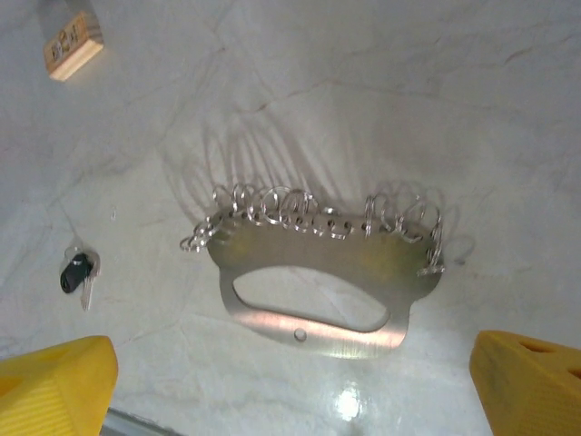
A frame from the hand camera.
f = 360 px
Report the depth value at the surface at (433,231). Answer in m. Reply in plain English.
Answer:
Estimated at 0.183 m.
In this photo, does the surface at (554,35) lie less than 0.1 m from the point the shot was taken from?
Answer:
no
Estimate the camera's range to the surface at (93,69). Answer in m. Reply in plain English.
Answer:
It's about 0.304 m away.
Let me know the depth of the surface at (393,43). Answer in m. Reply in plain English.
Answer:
Around 0.192 m.
